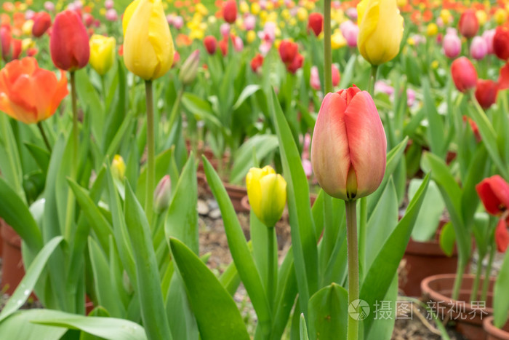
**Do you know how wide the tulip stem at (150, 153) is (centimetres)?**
0.6

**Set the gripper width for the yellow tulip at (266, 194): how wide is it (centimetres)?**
2.8

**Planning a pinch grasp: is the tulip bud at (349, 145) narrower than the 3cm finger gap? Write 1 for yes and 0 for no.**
0

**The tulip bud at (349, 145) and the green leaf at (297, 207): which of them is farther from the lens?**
green leaf

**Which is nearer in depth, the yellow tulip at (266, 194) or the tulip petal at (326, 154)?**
tulip petal

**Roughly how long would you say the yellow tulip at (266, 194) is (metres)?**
0.043

